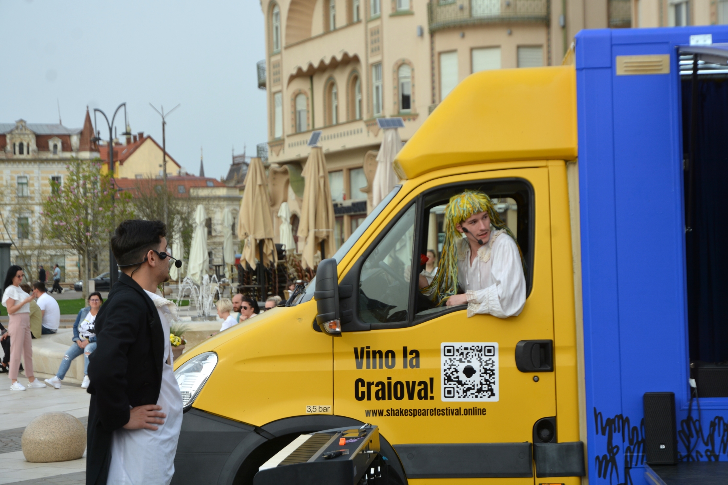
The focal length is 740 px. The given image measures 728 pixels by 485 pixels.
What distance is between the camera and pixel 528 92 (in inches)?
167

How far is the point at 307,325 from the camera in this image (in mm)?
4199

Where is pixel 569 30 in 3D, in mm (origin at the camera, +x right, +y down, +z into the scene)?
(8806, -9083, 31578)

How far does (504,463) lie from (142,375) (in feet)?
6.66

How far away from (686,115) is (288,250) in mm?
19736

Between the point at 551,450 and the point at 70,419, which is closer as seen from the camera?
the point at 551,450

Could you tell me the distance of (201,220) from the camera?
27.4m

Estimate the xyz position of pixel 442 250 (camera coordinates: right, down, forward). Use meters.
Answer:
(0.50, 0.05, 4.72)

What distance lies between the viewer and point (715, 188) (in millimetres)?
4461

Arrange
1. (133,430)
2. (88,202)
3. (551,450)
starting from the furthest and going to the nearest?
1. (88,202)
2. (551,450)
3. (133,430)

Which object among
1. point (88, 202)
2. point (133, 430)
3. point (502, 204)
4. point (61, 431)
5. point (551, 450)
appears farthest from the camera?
point (88, 202)

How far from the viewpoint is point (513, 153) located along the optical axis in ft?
14.0

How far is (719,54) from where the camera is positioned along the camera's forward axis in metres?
3.78

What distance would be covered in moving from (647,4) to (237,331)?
23.1 metres

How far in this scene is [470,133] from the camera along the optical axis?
4.28 meters

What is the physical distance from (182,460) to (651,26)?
23119 mm

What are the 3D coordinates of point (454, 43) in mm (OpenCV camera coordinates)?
(3912, -8604, 31859)

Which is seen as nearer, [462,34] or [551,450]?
[551,450]

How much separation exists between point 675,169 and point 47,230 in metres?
47.0

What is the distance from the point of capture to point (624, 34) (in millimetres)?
4086

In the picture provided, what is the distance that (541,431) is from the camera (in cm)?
409

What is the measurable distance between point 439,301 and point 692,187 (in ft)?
5.33

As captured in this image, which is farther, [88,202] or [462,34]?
[88,202]
